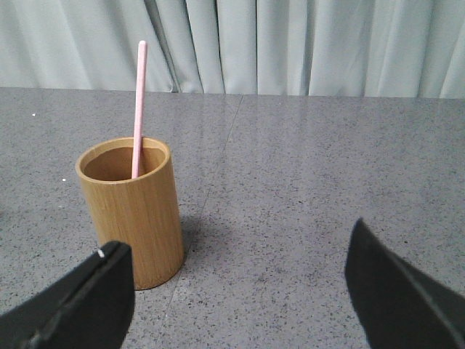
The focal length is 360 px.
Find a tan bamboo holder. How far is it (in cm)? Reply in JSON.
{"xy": [134, 212], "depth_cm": 30.6}
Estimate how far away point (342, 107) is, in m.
0.70
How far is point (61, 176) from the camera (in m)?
0.54
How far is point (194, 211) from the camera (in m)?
0.46
